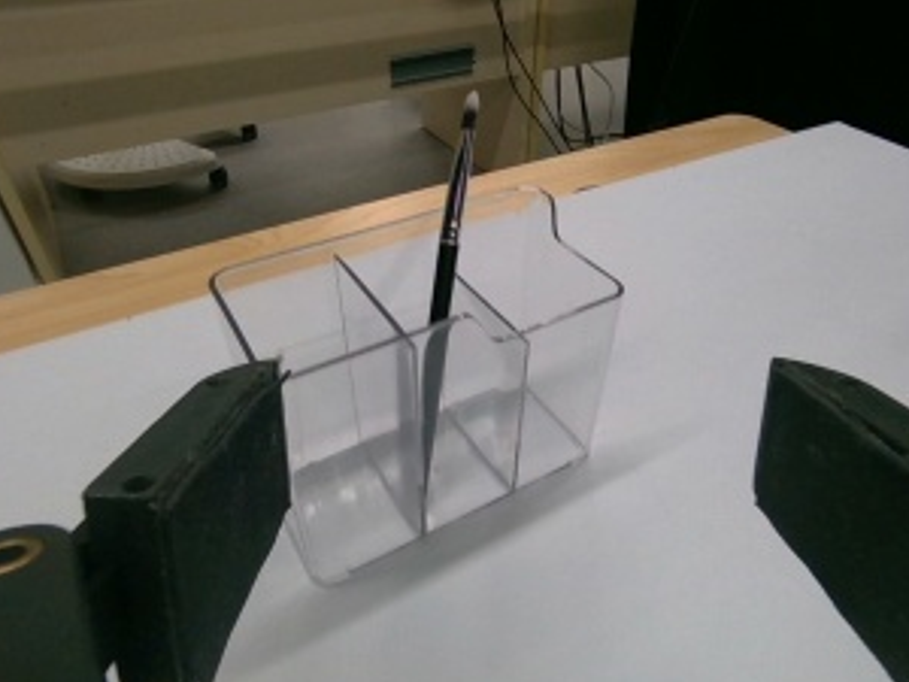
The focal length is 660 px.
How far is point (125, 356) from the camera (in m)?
0.333
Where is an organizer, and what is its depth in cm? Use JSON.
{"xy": [443, 413], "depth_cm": 21.3}
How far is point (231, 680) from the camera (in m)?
0.211
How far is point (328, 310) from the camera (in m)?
0.234
